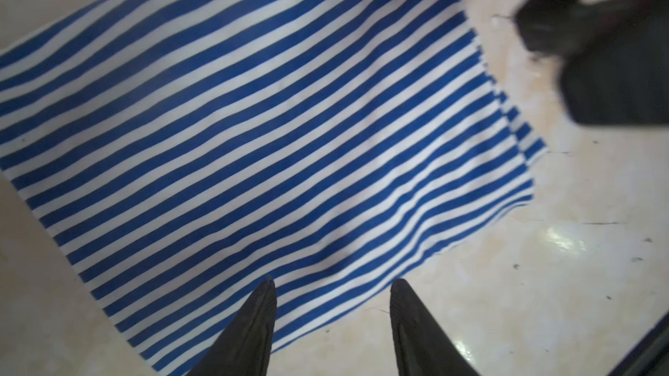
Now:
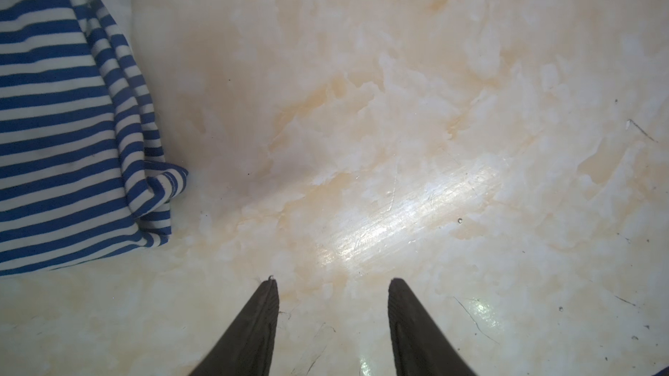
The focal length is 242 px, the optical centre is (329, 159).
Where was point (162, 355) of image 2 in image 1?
out of view
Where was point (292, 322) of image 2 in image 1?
out of view
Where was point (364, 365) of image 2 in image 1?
out of view
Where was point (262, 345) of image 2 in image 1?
on the gripper
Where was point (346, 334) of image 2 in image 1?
out of view
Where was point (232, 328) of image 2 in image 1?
on the gripper
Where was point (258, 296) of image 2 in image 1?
on the gripper
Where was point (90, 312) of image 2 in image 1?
out of view
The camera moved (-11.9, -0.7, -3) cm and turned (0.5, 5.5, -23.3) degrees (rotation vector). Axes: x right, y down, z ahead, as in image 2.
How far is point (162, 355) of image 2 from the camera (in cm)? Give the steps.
Same point in image 1: out of view, so can't triangulate
Estimated depth ≈ 16.2 cm
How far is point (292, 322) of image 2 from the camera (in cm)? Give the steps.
Same point in image 1: out of view, so can't triangulate
Estimated depth ≈ 17.1 cm
